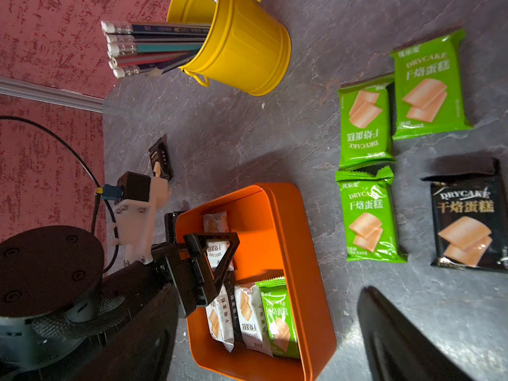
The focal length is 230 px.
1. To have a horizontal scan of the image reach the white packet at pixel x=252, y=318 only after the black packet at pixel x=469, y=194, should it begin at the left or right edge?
Right.
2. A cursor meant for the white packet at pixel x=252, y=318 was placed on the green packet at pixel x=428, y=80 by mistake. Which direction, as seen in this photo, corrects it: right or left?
Left.
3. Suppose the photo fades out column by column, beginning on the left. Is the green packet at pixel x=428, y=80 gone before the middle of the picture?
No.
